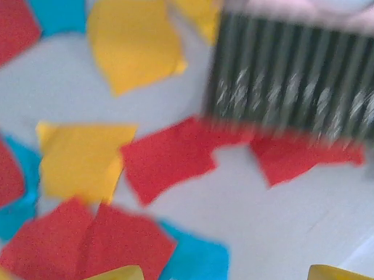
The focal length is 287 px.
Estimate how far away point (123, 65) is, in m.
0.20
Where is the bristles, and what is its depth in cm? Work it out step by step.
Pixel: (329, 94)
Opposite edges: (326, 139), (345, 30)
Span in pixels = sqrt((345 - 326)^2 + (139 - 30)^2) = 111 px
True span ≈ 4.6 cm
Distance from the camera = focal length * true span / span in pixels = 287 * 4.6 / 111 = 11.9 cm
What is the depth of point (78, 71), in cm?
19.8
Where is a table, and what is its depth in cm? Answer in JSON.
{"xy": [293, 239], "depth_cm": 18.9}
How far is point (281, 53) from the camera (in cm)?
12.1
